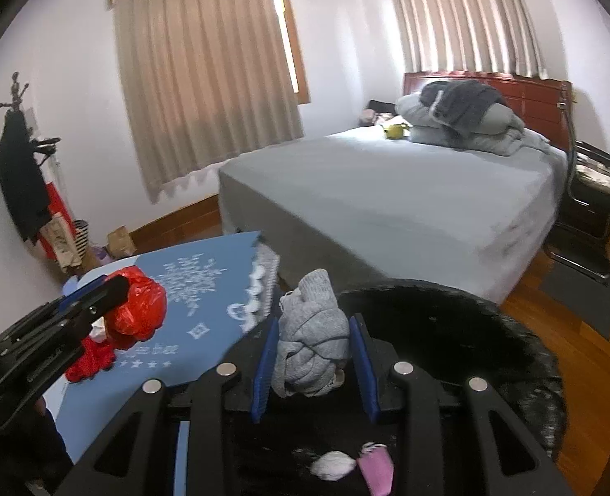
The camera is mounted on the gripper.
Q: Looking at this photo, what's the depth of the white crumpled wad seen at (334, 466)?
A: about 0.240 meters
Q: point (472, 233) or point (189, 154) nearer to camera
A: point (472, 233)
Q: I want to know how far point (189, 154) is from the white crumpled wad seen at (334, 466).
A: about 2.268 meters
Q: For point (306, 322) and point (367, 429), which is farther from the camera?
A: point (367, 429)
